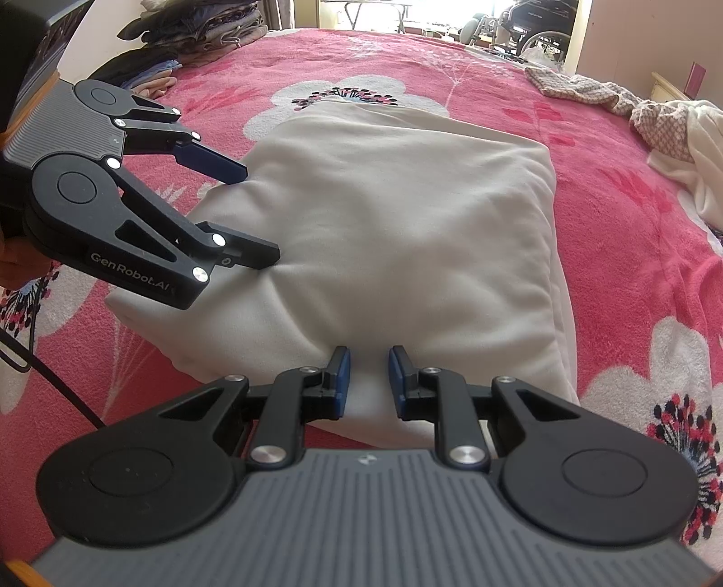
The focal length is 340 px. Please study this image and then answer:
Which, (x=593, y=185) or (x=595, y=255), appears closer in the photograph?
(x=595, y=255)

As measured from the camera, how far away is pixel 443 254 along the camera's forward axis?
0.507 feet

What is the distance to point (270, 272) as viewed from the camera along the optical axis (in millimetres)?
152

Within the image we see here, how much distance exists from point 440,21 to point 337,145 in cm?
317.2

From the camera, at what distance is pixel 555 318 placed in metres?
0.15

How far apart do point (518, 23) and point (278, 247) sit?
2.36m

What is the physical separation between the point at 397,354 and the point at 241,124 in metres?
0.36

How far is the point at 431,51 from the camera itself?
568 mm

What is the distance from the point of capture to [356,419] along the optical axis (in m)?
0.13

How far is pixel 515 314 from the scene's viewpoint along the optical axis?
14.3 centimetres

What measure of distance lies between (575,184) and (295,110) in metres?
0.34

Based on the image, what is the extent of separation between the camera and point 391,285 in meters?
0.15

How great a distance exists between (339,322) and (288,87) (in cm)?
43.6

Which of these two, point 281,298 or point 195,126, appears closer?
point 281,298

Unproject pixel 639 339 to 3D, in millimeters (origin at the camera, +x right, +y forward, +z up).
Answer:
(204, 194, -42)

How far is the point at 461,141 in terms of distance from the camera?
224mm

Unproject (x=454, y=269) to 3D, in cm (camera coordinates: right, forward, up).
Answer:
(3.9, 15.2, 0.7)

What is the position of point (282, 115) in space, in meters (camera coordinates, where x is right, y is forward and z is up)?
(-0.107, 0.369, 0.206)

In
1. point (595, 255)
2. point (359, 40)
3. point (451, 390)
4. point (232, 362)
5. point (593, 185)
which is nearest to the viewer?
point (451, 390)

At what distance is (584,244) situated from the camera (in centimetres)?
24.9

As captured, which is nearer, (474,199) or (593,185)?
(474,199)

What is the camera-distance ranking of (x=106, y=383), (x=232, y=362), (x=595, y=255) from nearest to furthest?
(x=232, y=362) < (x=106, y=383) < (x=595, y=255)

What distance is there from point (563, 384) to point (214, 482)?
141mm
